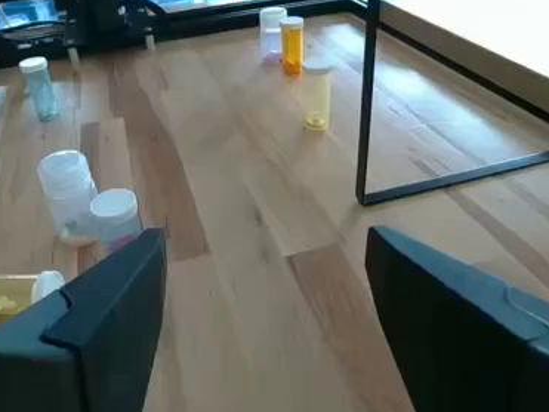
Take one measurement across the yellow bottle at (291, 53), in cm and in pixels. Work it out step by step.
Actual size ≈ 6.4 cm
Endpoints: (291, 17), (291, 74)
Size in the image = 74 - 17 = 57 px
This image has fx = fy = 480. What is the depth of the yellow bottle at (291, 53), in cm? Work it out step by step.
Depth = focal length × actual size / size in the image = 480 × 6.4 / 57 = 53.9 cm
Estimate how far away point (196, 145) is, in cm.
43.9
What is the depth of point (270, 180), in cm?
38.4
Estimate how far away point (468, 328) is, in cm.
7.0
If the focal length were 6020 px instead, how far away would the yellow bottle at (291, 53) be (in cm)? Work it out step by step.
Depth = focal length × actual size / size in the image = 6020 × 6.4 / 57 = 675.9 cm
